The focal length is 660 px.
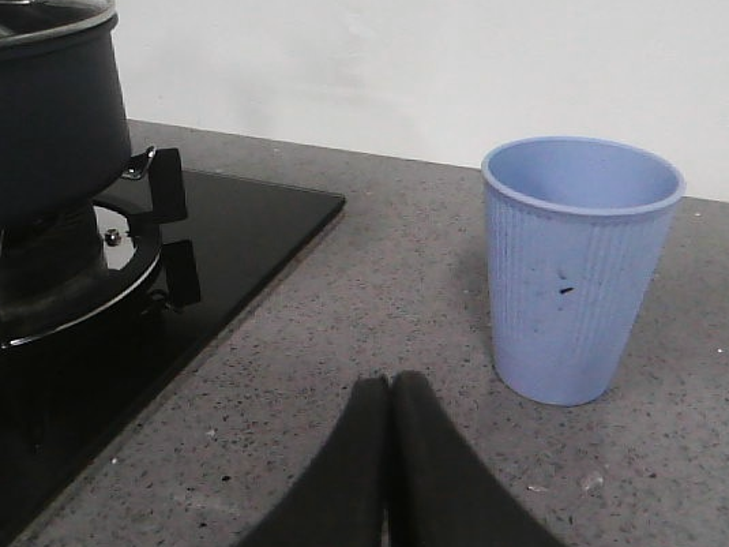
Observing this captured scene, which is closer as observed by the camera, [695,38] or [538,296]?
[538,296]

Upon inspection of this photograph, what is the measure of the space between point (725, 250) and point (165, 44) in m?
0.485

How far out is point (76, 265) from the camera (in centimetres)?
38.9

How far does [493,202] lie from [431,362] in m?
0.102

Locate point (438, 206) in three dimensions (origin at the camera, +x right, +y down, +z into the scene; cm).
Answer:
(5.5, -5.0, 49.5)

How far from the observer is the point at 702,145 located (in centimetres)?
48.5

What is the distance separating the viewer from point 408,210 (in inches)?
19.39

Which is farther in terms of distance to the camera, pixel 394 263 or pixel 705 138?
pixel 705 138

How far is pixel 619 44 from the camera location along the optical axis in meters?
0.473

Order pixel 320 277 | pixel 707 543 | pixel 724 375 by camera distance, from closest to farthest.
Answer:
1. pixel 707 543
2. pixel 724 375
3. pixel 320 277

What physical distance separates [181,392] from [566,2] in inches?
14.77

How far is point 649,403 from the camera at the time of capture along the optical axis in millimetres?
311

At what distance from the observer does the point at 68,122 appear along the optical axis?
0.331 metres

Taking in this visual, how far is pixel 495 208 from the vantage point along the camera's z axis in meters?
0.273

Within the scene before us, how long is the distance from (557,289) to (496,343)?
0.058 meters

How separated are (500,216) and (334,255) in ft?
0.609

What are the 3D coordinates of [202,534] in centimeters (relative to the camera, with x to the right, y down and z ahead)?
(-6.0, 9.7, 25.8)

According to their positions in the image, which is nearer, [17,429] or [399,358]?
[17,429]

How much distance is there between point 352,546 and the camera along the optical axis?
0.068 m

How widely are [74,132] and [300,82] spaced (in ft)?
0.897

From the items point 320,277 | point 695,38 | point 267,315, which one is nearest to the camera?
point 267,315

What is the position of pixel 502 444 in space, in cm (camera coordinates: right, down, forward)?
(6.0, 7.4, 29.1)

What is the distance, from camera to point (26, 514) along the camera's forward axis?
26.2 centimetres
